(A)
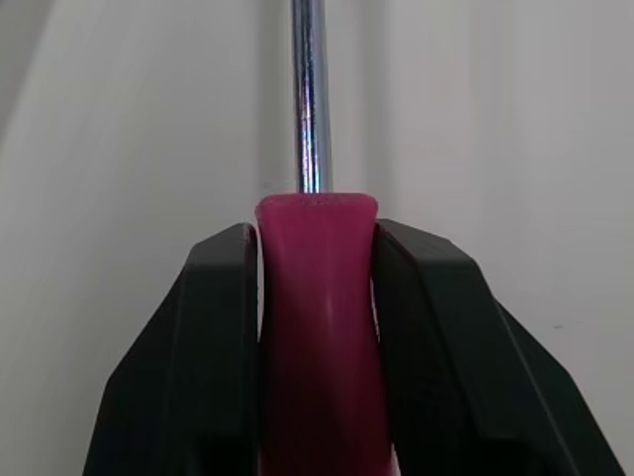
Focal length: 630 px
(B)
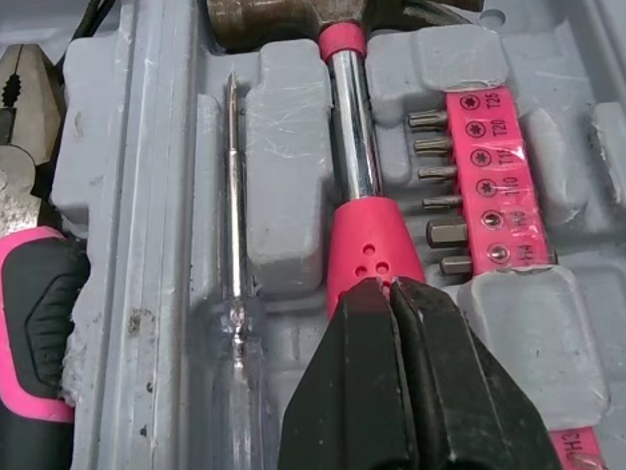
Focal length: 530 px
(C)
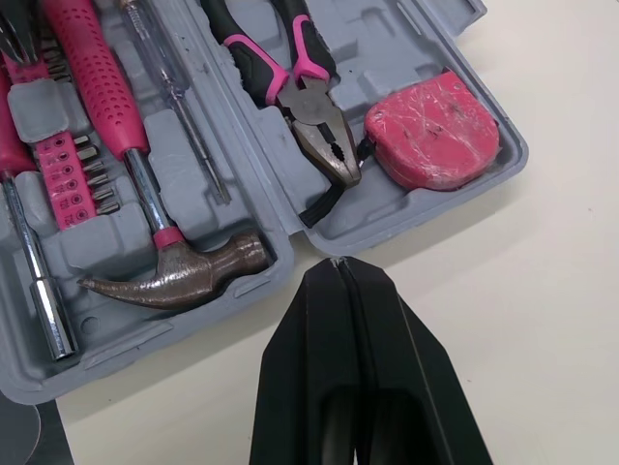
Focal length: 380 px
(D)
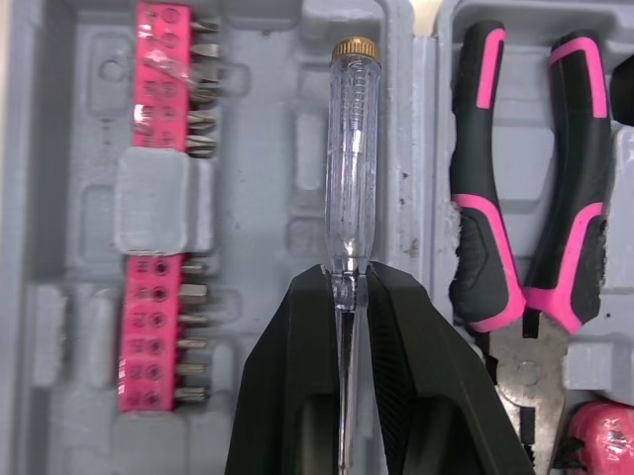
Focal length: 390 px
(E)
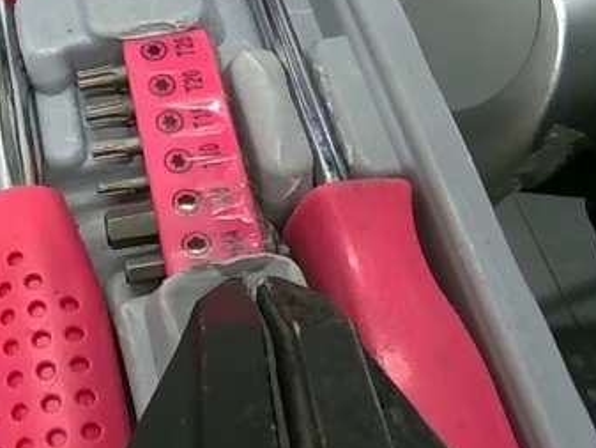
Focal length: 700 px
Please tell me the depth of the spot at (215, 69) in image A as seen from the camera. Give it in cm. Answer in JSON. {"answer_cm": 13.4}
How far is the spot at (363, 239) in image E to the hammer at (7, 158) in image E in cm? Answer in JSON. {"answer_cm": 5.9}
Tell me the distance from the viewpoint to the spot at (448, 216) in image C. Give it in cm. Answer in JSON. {"answer_cm": 19.0}
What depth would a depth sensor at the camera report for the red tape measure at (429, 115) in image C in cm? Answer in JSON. {"answer_cm": 17.9}
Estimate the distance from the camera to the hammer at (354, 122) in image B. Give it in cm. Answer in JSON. {"answer_cm": 12.6}
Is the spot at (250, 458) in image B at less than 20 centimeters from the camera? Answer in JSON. {"answer": true}
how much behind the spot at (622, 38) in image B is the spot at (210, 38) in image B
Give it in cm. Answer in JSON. {"answer_cm": 2.6}
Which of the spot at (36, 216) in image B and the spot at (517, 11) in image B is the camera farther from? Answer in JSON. {"answer": "spot at (517, 11) in image B"}
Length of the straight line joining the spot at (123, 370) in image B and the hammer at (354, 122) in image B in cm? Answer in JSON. {"answer_cm": 7.4}
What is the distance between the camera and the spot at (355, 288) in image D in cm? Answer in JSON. {"answer_cm": 10.0}
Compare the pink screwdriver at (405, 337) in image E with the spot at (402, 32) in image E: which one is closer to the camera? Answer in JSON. {"answer": "pink screwdriver at (405, 337) in image E"}
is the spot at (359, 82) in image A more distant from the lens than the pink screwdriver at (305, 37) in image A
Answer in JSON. {"answer": true}
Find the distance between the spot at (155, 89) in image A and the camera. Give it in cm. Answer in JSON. {"answer_cm": 13.3}
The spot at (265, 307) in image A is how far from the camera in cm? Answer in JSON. {"answer_cm": 9.1}
